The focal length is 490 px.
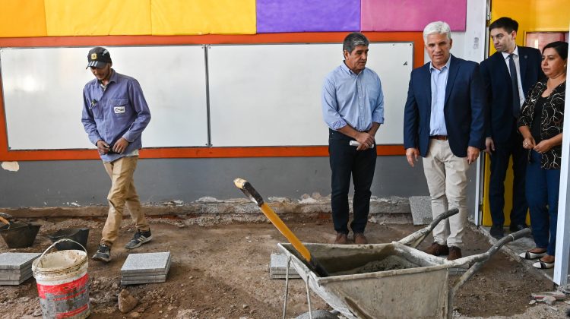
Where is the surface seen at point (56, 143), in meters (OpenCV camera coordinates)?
(-2.71, -0.18, 5.87)

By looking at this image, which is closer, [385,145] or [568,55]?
[568,55]

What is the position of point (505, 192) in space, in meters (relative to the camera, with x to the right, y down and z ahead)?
(2.33, 0.35, 5.24)

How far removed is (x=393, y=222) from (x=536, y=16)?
8.81 ft

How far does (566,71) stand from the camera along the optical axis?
3.89m

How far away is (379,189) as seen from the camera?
5910mm

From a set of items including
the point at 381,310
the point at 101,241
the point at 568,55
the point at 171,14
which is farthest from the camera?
the point at 171,14

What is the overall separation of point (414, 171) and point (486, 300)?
2330 millimetres

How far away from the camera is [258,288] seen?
402 cm

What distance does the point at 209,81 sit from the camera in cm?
576

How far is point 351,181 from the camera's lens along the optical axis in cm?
588

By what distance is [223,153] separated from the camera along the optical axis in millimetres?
5859

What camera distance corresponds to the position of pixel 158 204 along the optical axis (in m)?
5.95

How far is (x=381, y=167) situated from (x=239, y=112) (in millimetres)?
1800

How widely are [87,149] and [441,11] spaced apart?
173 inches

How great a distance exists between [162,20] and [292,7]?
149 cm

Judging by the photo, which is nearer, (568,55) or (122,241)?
(568,55)

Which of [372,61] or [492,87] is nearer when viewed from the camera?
[492,87]

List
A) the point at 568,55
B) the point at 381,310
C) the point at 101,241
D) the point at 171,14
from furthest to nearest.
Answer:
the point at 171,14
the point at 101,241
the point at 568,55
the point at 381,310

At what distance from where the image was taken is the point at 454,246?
13.9 feet

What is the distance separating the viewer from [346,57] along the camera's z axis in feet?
15.2

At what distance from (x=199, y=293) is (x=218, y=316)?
0.44 metres

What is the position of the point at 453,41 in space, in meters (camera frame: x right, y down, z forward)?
(1.91, -1.34, 5.61)
